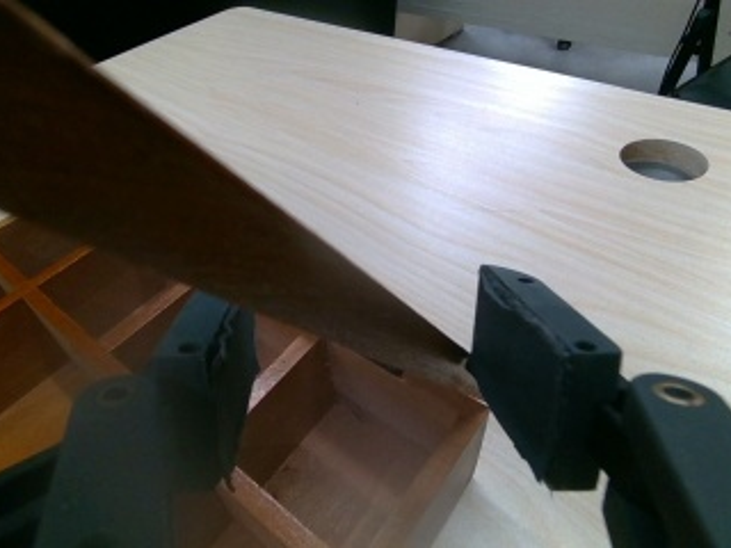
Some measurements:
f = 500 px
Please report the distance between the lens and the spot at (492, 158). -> 0.353 m
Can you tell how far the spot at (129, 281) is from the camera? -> 0.250 m
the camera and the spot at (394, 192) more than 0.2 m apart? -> yep
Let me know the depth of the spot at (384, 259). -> 0.289 m
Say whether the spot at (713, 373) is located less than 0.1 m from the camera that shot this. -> nope
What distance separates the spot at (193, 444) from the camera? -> 0.072 m
